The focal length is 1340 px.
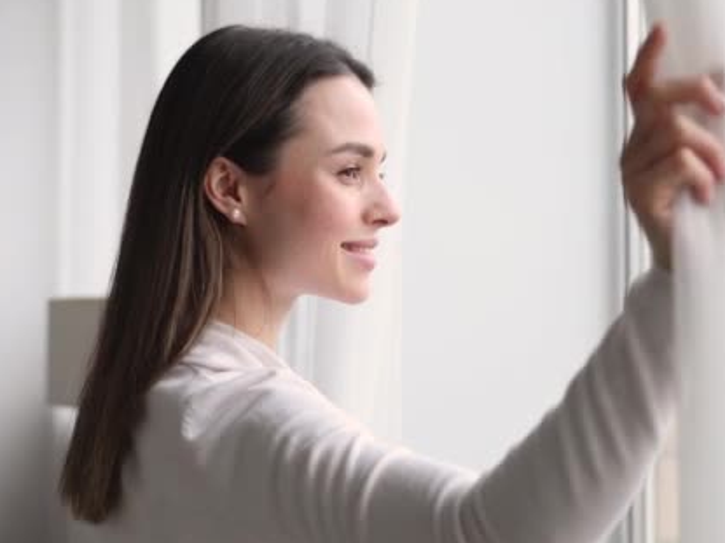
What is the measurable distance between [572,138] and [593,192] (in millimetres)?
113

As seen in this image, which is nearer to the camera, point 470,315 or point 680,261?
point 680,261

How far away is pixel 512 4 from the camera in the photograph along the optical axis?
103 inches

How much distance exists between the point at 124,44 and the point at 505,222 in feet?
5.82

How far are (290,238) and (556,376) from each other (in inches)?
58.2

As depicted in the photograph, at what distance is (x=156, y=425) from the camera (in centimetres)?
115

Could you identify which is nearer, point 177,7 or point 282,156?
point 282,156

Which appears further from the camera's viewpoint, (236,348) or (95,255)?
(95,255)

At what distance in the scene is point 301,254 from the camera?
1271mm

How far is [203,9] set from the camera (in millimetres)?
2605

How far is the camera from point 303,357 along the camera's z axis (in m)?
2.17

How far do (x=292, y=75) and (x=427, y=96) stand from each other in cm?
140

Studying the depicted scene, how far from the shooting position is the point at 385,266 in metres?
2.04

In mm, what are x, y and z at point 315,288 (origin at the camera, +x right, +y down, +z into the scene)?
(-45, 17, 1285)

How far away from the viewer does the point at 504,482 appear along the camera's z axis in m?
0.81

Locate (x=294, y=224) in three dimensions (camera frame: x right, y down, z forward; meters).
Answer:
(-0.06, -0.04, 1.27)

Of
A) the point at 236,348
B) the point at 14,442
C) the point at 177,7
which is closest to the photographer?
the point at 236,348

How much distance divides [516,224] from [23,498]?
11.9 feet

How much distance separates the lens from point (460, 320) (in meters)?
2.68

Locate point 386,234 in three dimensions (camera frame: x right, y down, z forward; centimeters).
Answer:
(4, -6, 207)

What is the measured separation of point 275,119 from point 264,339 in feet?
0.71

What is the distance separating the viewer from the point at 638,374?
0.79m

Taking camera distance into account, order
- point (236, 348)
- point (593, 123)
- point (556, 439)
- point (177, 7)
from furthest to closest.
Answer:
point (177, 7)
point (593, 123)
point (236, 348)
point (556, 439)
